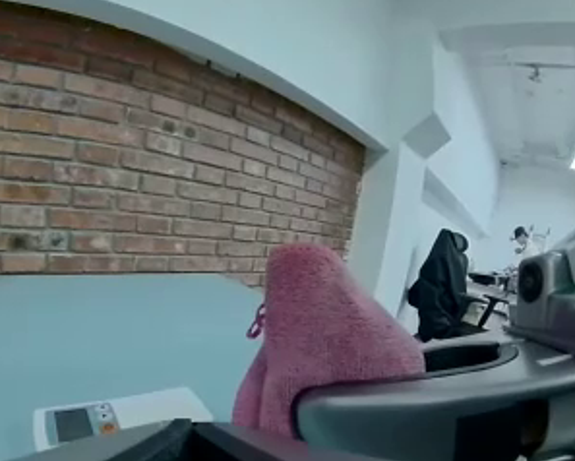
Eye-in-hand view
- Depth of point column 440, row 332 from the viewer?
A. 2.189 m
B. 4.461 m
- A. 2.189 m
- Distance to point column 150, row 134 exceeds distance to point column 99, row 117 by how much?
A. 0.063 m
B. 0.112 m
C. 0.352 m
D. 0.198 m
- B. 0.112 m
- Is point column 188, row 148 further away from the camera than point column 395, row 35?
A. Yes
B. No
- B. No
